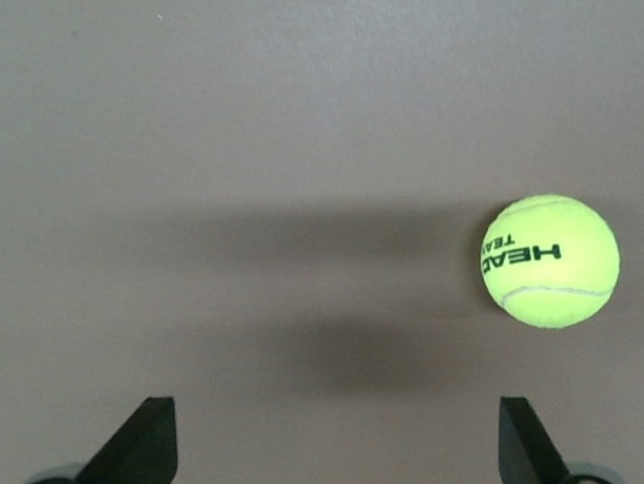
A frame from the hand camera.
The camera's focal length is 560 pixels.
**Question:** How wide is the tennis ball seen at (548, 249) where the fingers would close on it?
(A) 15.9 inches
(B) 2.5 inches
(C) 8.5 inches
(D) 4.6 inches
**Answer:** B

**Question:** From the camera, how far is the tennis ball seen at (548, 249)?
(A) 6.2 inches
(B) 9.8 inches
**Answer:** B

